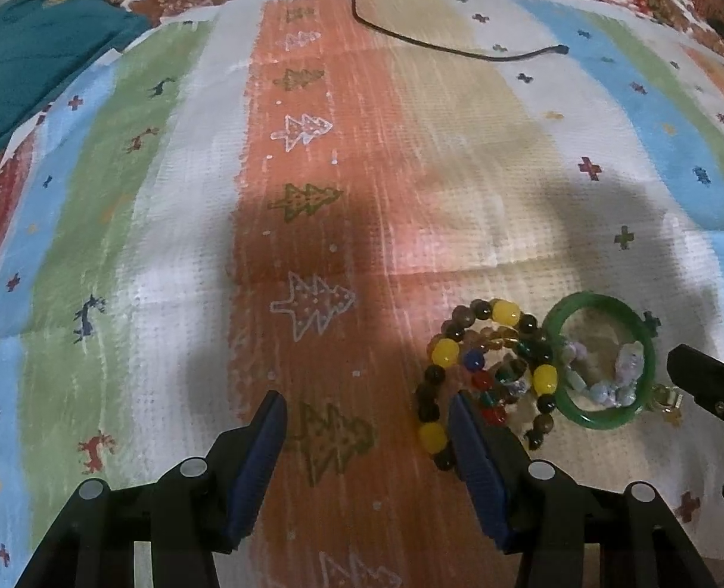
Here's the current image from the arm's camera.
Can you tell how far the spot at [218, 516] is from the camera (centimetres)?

5.6 cm

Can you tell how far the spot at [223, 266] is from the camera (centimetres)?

18.5 cm

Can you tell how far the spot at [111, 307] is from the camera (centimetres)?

17.9 cm

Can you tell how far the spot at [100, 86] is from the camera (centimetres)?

29.0 cm

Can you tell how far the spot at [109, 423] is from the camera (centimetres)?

15.5 cm

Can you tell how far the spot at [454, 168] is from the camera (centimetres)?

20.8 cm

